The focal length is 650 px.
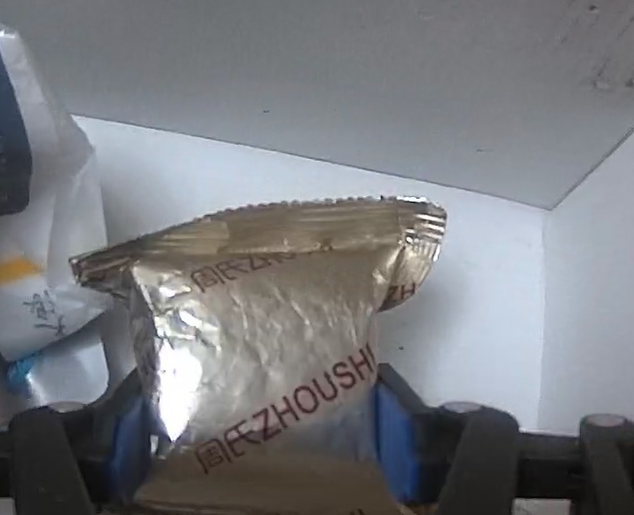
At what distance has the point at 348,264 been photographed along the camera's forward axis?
14.3 centimetres

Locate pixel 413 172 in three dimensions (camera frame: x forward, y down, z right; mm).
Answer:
(228, -29, 34)

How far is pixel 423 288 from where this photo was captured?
0.721 feet

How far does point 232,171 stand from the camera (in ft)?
0.73

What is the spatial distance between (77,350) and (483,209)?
0.15 m

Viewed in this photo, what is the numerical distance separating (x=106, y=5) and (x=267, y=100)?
58 millimetres

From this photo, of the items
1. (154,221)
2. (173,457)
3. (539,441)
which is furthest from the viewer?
(154,221)

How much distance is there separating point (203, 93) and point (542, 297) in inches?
5.33

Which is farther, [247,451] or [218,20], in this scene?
[218,20]

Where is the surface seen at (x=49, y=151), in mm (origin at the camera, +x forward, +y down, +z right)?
(147, -25, -63)

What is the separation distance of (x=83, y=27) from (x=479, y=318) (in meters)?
0.16

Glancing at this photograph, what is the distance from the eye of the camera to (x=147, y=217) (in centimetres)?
21.0

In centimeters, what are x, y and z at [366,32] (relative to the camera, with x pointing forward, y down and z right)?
(16.8, -5.9, 1.4)

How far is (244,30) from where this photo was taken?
0.565 ft

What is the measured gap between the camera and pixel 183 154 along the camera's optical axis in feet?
0.72

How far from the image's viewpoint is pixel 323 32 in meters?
0.17

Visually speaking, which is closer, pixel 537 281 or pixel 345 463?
pixel 345 463

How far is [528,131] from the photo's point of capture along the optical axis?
0.20 metres

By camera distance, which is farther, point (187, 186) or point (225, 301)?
point (187, 186)

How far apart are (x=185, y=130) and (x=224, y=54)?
45 millimetres

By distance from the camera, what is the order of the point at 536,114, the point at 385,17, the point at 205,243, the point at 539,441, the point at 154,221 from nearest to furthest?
the point at 539,441, the point at 205,243, the point at 385,17, the point at 536,114, the point at 154,221

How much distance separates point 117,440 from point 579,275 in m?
0.16

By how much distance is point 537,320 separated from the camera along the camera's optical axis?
0.732ft
